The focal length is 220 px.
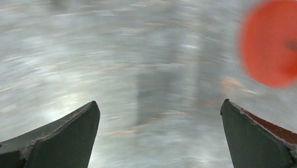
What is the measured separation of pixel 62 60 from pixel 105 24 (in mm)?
53

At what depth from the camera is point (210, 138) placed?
0.209m

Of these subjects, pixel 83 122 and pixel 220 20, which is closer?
pixel 83 122

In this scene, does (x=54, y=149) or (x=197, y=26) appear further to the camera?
(x=197, y=26)

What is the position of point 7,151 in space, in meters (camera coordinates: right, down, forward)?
(-0.043, 0.021, 0.069)

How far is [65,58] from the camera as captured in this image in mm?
213

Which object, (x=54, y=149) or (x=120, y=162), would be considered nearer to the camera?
(x=54, y=149)

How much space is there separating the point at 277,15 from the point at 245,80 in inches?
2.68

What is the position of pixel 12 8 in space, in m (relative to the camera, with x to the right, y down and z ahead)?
(-0.129, -0.072, 0.214)

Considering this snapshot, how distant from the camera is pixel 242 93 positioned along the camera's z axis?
20.5 centimetres

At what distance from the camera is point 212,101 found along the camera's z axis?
0.680 feet

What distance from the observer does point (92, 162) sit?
217 mm

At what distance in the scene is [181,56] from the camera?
20.7 cm

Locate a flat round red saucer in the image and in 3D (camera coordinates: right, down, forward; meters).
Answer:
(279, 40), at (0.125, -0.042, 0.200)

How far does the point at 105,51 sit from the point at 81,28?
0.031 meters

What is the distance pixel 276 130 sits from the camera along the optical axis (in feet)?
0.297

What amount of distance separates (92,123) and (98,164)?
0.313 ft

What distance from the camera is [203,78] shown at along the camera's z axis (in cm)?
20.7
